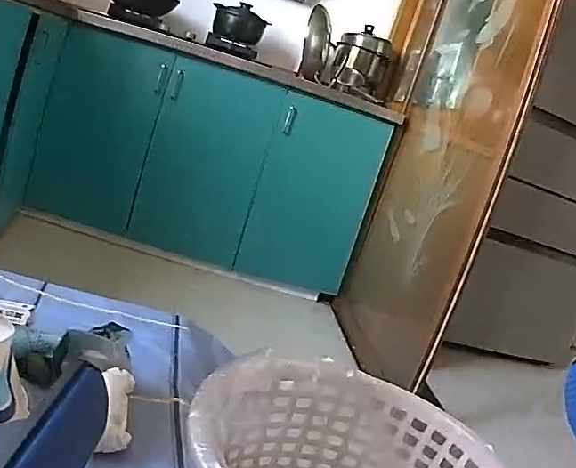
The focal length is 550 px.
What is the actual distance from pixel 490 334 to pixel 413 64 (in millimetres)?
1128

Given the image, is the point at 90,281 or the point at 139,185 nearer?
the point at 90,281

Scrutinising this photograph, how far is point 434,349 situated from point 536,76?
27.35 inches

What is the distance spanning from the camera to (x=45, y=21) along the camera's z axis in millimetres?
1470

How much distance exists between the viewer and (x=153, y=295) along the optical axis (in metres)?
1.698

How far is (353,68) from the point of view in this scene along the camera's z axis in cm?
219.1

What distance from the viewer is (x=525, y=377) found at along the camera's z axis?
79.20 inches

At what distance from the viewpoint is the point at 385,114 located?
1928 mm

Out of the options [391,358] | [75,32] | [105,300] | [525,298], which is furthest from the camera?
[525,298]

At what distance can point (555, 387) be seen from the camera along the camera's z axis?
1967mm

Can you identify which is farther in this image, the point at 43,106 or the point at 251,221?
the point at 251,221

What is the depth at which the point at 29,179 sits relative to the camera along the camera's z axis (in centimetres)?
186.6

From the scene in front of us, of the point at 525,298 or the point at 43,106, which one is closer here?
the point at 43,106

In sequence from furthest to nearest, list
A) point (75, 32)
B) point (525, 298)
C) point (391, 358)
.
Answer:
point (525, 298) → point (75, 32) → point (391, 358)

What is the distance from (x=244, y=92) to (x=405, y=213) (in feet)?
2.296

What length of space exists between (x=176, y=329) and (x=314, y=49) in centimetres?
160.6

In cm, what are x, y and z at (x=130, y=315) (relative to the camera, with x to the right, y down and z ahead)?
(-18.0, 9.3, 60.3)

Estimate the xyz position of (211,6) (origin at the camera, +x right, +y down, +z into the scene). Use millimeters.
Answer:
(-343, -965, 2192)

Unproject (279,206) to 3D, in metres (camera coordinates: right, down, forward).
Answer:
(-0.033, -0.098, 1.992)

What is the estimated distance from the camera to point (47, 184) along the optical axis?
1875 millimetres

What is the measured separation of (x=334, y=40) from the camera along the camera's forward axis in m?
2.317

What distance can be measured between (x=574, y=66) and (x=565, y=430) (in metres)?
1.336

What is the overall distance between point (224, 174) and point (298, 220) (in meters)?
0.317
